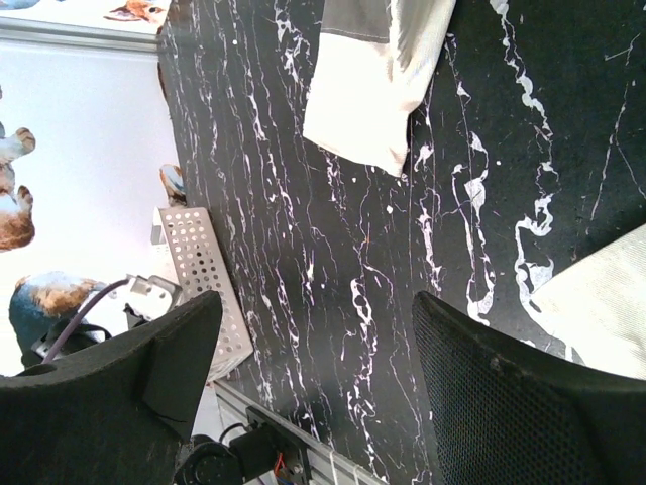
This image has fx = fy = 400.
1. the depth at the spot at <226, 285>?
About 0.658 metres
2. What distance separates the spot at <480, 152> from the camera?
About 0.236 metres
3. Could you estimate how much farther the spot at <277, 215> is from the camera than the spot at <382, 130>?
About 0.190 metres
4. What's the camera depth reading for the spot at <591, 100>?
About 0.183 metres
